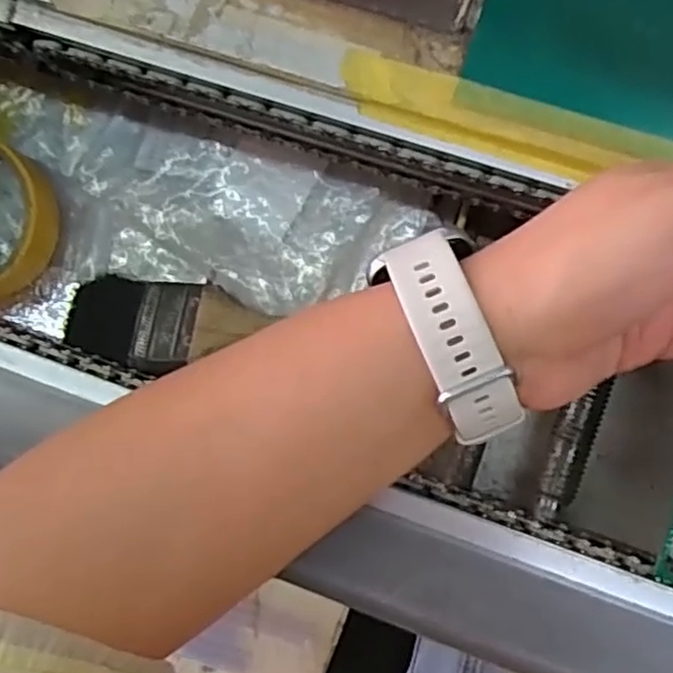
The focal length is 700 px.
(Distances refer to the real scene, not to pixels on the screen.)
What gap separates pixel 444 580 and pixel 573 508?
0.129 m

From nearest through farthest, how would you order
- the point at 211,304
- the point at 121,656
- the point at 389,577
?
the point at 121,656 < the point at 389,577 < the point at 211,304

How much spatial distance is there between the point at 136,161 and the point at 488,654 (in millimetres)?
297

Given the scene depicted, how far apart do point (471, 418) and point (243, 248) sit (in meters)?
0.191

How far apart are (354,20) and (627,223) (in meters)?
0.146

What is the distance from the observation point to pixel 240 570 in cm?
22.9

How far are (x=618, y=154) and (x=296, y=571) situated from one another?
0.194m

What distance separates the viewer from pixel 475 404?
0.206 m

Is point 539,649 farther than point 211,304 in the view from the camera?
No

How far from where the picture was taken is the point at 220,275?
37.1 centimetres

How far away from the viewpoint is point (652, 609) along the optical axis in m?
0.253

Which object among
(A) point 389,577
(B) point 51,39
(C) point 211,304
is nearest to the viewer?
(A) point 389,577

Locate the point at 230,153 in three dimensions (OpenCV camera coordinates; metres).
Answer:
(-0.056, -0.098, 0.369)

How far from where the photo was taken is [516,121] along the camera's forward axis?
266 mm

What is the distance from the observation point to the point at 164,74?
29.4 cm

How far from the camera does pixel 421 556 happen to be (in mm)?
261

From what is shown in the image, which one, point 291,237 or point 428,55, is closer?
point 428,55

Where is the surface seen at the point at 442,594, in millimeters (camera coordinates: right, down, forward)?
(40, 96, 260)

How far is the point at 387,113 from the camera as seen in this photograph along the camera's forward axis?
0.276 metres

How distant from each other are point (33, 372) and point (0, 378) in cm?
1.4

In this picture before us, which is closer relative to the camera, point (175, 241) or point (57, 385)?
point (57, 385)

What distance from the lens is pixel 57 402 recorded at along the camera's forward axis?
0.280m

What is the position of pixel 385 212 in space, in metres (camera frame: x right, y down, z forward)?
(0.025, -0.064, 0.360)
